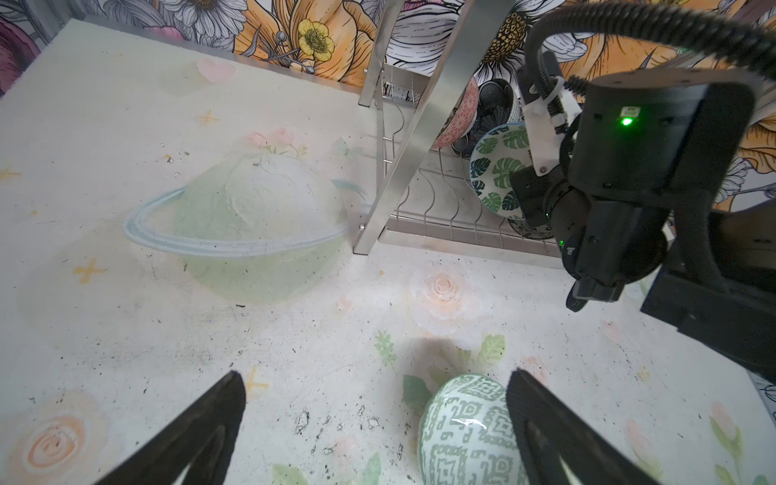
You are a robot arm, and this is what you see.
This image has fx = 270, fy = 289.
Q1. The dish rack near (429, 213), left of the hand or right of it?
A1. Right, no doubt.

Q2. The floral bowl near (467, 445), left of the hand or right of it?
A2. Right, no doubt.

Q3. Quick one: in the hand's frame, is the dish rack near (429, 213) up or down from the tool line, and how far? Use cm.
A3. The up/down move of the end effector in its own frame that lines it up with the dish rack near (429, 213) is 5.0 centimetres down.

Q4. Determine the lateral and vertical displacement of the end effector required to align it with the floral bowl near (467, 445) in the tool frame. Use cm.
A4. Move the gripper 9.5 centimetres to the right and 22.3 centimetres down.

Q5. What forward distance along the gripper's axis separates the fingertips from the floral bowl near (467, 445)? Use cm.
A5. 9.8 centimetres from the fingertips.

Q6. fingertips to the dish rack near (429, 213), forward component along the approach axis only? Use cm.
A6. Approx. 26.9 centimetres.

